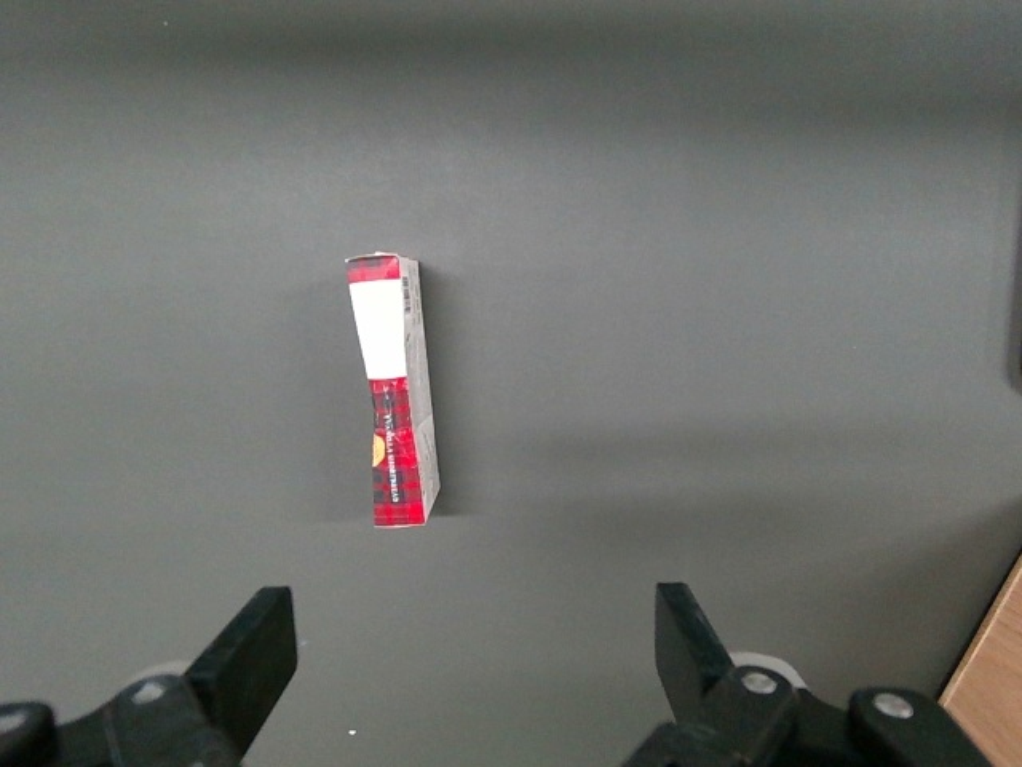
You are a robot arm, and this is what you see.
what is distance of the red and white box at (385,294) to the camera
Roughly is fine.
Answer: 444mm
